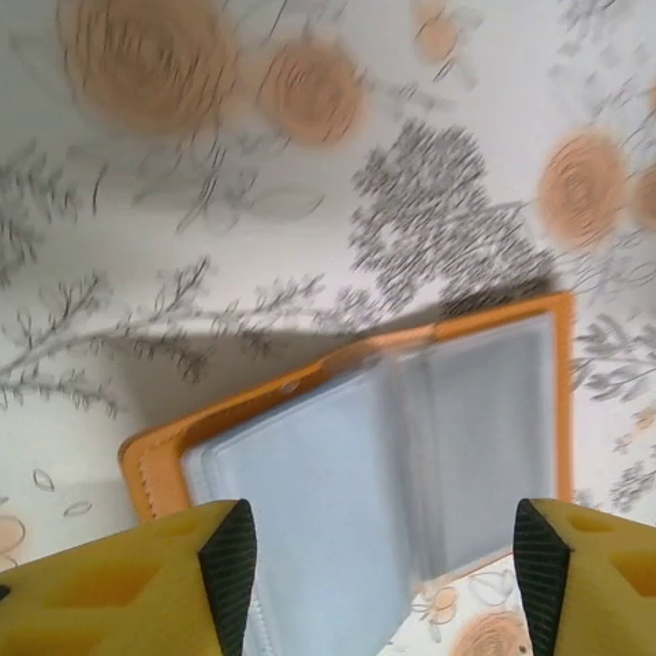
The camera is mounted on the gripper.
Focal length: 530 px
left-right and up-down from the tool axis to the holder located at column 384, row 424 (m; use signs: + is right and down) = 0.001, 0.034
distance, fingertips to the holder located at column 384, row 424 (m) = 0.084
